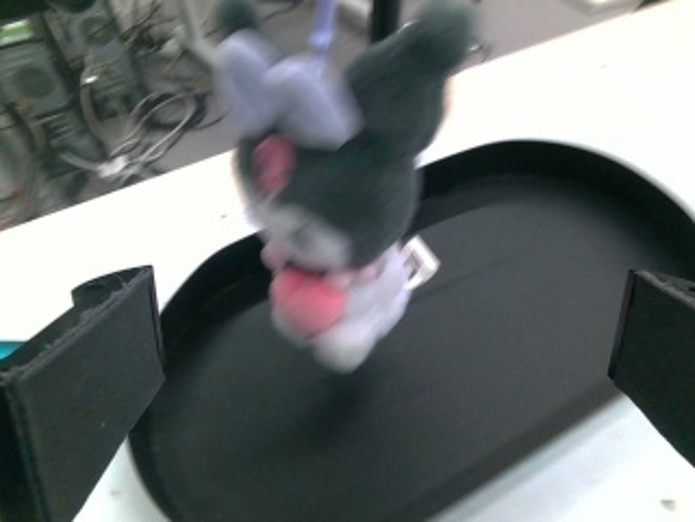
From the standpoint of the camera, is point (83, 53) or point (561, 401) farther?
point (83, 53)

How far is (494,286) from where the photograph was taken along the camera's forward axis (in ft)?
0.861

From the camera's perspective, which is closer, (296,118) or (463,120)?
(296,118)

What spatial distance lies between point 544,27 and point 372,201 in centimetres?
190.2

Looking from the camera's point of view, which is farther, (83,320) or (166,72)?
(166,72)

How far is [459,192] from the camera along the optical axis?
302 millimetres

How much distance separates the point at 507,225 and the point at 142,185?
261mm

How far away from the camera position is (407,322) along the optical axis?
0.821 feet

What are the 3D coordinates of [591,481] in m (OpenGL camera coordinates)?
(0.104, -0.094, -0.201)

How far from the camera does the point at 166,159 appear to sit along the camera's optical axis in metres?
1.335

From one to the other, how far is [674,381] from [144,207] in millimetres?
331

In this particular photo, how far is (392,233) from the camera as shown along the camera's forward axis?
0.547ft

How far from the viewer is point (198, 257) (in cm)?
28.6

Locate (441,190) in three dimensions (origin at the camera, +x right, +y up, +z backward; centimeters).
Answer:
(6.0, 4.5, -29.8)

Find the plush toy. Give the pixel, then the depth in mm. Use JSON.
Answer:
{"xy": [335, 207], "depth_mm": 155}

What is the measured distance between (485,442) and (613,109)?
0.281 metres

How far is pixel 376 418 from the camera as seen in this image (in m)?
0.220

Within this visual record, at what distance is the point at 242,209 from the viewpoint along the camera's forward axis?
1.077 feet
